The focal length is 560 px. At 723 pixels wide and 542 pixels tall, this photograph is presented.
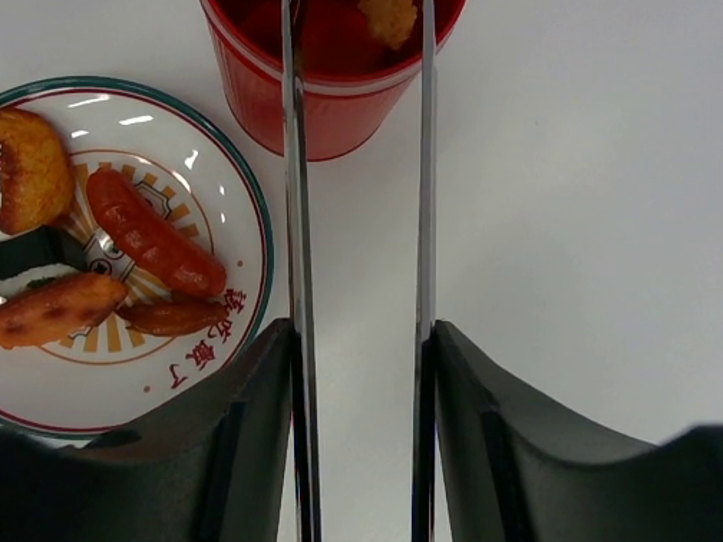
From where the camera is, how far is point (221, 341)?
1.073 feet

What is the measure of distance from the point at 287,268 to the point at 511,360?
0.158m

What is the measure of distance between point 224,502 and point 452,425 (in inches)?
2.11

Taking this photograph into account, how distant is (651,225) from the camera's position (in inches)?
15.22

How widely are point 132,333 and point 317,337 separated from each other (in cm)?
10.8

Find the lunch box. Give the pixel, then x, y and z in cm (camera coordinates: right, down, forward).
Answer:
[334, 111], at (-1.2, -6.9, 24.3)

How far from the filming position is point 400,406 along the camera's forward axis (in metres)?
0.358

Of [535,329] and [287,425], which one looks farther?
[535,329]

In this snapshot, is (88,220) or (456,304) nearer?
(88,220)

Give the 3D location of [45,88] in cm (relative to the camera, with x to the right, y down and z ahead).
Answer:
(-17.4, -10.1, 30.6)

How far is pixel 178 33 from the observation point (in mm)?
337

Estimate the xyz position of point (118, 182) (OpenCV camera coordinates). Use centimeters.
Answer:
(-13.4, -4.9, 30.9)

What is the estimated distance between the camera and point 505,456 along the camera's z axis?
0.075 meters

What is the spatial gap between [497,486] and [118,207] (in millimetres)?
277

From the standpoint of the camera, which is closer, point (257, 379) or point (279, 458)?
point (257, 379)

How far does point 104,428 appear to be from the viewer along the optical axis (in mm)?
312

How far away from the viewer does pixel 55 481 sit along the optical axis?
44 millimetres

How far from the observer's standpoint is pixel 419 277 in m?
0.358
